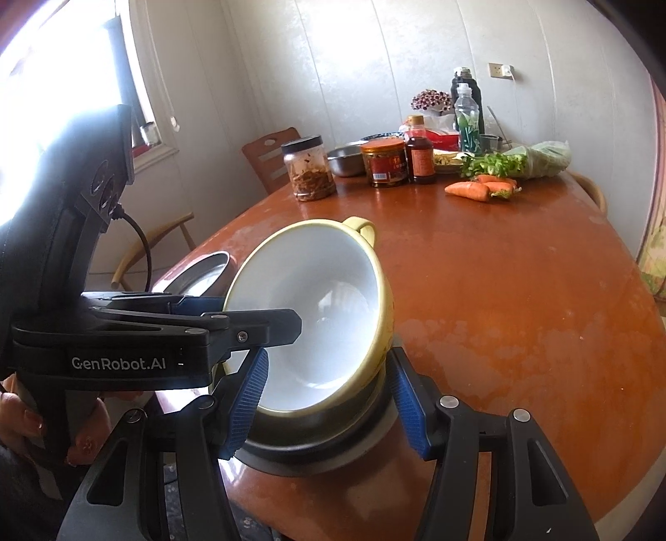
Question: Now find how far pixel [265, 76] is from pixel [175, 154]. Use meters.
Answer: 0.713 m

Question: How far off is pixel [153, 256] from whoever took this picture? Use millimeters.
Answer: 949 mm

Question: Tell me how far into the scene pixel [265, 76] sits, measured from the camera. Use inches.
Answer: 43.4 in

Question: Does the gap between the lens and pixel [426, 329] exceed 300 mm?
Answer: nope

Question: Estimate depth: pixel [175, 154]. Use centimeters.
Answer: 95.0 cm

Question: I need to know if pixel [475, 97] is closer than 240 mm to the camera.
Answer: nope

